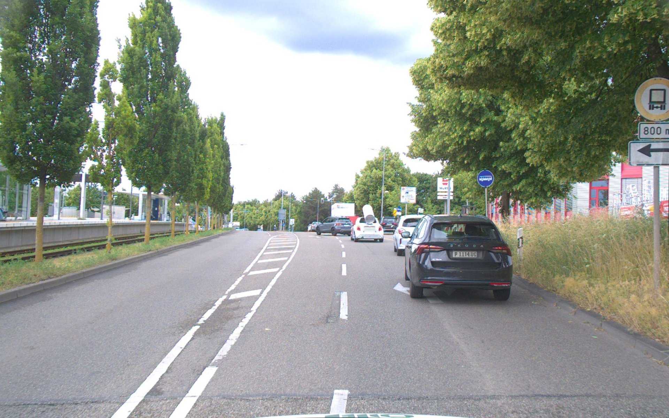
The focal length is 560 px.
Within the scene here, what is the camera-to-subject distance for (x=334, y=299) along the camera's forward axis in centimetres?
985

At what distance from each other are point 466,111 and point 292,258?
834 centimetres

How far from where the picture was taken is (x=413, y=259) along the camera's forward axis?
10.0m

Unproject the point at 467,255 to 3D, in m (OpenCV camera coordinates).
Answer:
(2.03, 0.76, 8.97)

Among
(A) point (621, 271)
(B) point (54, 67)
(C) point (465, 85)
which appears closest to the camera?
(A) point (621, 271)

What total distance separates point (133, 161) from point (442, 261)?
18457 millimetres

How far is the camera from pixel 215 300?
979 centimetres

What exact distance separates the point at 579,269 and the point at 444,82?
4.30 metres

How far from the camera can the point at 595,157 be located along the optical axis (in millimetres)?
10875

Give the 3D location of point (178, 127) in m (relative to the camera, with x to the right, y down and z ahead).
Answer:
(-7.19, -3.32, 25.03)

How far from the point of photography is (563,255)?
1110cm

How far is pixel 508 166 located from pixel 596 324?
42.9ft

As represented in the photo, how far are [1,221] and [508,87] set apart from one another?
24.6 meters

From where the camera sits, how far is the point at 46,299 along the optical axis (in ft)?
32.0

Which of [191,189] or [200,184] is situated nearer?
[191,189]

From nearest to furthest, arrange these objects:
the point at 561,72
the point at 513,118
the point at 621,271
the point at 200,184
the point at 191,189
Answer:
1. the point at 561,72
2. the point at 621,271
3. the point at 513,118
4. the point at 191,189
5. the point at 200,184

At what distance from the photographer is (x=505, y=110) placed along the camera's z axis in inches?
827

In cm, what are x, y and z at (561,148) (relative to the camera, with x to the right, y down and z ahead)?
(456, -111, 1155)

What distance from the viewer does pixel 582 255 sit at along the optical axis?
11.7m

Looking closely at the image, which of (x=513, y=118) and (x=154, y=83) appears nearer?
(x=513, y=118)

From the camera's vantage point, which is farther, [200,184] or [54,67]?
[200,184]

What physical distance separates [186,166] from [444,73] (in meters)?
21.3

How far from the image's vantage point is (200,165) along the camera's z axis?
3548 cm
